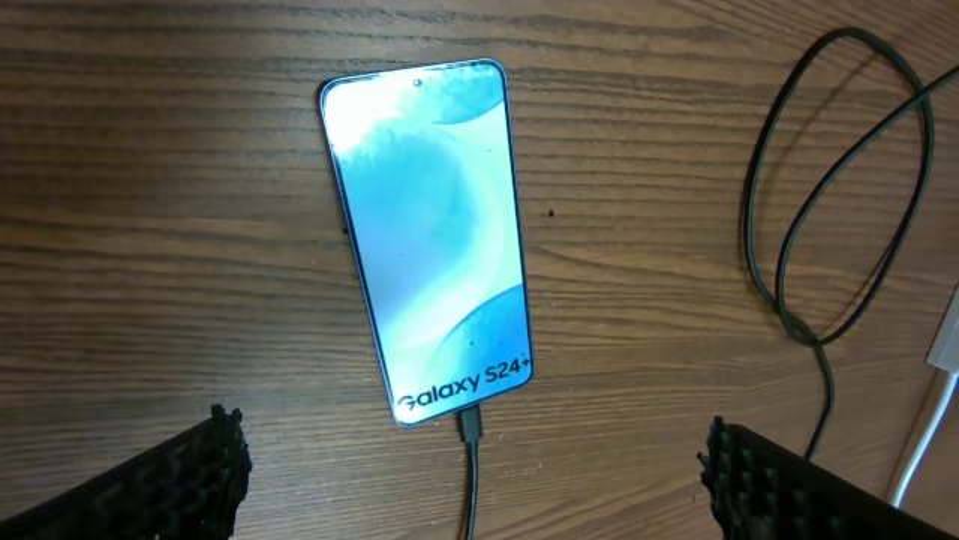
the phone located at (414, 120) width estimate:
7.4 cm
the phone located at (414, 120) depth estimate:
19.2 cm
